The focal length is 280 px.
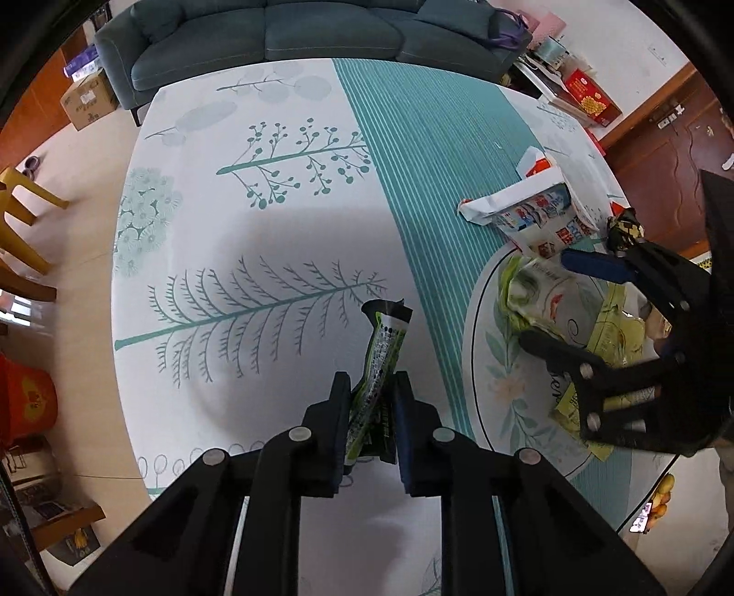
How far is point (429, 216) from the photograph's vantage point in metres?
0.169

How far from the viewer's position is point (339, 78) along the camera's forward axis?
0.628 ft

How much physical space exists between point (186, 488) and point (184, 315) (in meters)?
0.097

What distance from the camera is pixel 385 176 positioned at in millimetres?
170

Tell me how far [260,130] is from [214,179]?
0.051 meters

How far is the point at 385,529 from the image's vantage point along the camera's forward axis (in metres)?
0.119

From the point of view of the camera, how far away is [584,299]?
0.191m

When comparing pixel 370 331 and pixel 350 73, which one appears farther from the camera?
pixel 350 73

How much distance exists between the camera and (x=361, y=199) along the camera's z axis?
0.161 metres

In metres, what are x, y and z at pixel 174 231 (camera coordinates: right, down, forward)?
(-0.111, -0.046, 0.131)

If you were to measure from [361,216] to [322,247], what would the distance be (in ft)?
0.103

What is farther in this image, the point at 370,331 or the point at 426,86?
the point at 426,86

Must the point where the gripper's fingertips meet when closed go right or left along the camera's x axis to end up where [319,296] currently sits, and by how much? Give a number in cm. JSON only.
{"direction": "left", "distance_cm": 2.4}

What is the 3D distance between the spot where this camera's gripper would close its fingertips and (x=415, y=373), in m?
0.029

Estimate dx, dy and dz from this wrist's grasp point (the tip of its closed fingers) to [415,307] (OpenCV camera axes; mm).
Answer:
(27, -36, 22)

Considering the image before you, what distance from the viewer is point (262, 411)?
0.402 feet

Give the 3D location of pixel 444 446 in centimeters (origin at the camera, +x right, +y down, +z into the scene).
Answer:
(2.1, 3.7, 6.8)

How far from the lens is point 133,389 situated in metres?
0.107

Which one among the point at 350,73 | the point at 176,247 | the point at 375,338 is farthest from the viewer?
the point at 350,73

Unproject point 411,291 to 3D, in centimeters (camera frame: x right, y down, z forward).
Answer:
(2.5, -1.0, 15.4)

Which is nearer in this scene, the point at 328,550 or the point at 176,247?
the point at 328,550

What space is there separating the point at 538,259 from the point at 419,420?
165 millimetres

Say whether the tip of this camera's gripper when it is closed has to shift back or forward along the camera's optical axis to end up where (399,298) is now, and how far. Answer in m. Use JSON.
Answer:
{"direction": "forward", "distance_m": 0.021}

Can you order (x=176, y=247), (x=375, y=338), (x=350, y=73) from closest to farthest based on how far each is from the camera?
(x=375, y=338), (x=176, y=247), (x=350, y=73)

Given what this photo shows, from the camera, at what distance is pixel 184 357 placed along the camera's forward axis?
0.390ft

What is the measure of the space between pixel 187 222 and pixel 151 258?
0.030 meters

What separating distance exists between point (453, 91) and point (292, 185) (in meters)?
0.220
